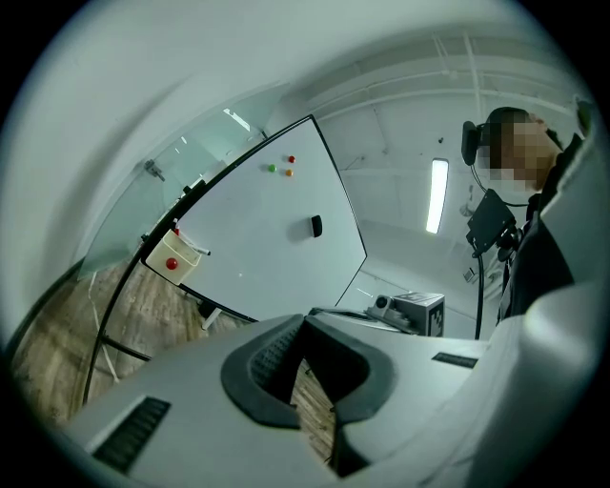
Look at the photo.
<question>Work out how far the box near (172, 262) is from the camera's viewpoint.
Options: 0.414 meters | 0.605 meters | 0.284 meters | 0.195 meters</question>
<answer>0.284 meters</answer>
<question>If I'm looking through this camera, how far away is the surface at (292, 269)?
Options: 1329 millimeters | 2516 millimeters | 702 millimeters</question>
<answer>702 millimeters</answer>
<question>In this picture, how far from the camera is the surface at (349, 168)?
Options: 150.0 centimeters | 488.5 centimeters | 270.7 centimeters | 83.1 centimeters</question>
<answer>270.7 centimeters</answer>
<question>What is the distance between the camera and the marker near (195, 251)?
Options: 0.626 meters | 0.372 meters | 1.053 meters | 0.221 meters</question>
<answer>0.372 meters</answer>
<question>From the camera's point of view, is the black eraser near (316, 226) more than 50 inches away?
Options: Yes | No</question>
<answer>No</answer>
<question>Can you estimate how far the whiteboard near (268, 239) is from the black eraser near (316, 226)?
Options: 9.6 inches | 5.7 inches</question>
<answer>9.6 inches</answer>
